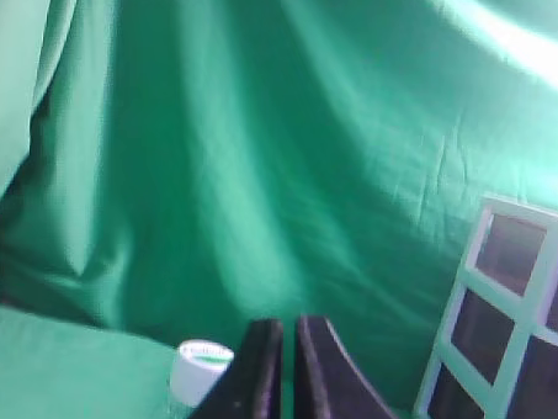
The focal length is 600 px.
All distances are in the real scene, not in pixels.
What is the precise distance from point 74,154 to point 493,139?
0.412m

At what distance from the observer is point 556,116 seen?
1.956 ft

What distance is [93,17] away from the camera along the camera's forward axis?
21.93 inches

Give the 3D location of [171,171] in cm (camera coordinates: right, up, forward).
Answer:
(-10.7, 3.8, 60.4)

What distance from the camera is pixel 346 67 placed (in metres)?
0.586

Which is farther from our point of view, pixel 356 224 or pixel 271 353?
pixel 356 224

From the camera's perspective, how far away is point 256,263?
62.1 cm

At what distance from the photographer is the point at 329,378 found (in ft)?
0.300

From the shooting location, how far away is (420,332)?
63.1cm

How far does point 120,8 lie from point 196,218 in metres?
0.211

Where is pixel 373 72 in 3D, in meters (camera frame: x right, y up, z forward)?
(0.093, 0.135, 0.592)

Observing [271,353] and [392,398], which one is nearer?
[271,353]

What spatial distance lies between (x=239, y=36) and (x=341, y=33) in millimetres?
98

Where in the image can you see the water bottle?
(200, 370)

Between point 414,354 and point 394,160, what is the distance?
0.668 feet

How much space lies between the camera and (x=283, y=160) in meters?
0.617

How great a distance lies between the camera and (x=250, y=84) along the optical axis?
23.31 inches
